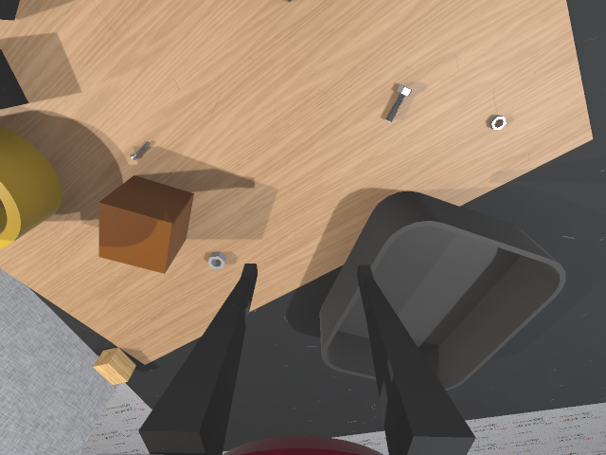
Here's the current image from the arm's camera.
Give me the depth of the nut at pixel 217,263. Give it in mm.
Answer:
322 millimetres
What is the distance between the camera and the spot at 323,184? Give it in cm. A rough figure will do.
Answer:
28 centimetres
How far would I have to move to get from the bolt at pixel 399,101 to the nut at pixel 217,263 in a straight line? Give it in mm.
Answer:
230 millimetres
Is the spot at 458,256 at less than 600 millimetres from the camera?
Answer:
yes
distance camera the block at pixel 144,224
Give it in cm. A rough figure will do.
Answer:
24 centimetres
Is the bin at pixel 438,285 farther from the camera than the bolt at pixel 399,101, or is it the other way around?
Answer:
the bin
